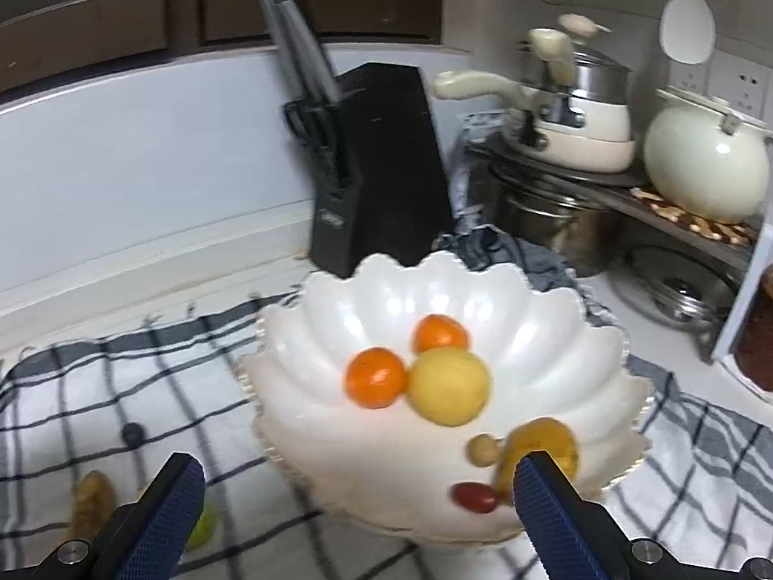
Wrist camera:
> From the yellow fruit located at [448, 391], in which camera directions and by how much does the white scalloped bowl located at [386, 468] lie? Left/right, up/down, forward/back please. A rough figure will do.
left: 41 mm, down: 53 mm, back: 2 mm
> From this view, does the yellow fruit located at [448, 391] appear narrower than 30 mm? Return a boolean.
false
> Given the location of the yellow fruit located at [448, 391], what camera-frame translation (left/right, up/down, forward/back) would bring the small tan round fruit located at [481, 448] to it? A rough figure will do.
left: 22 mm, up: 38 mm, forward: 11 mm
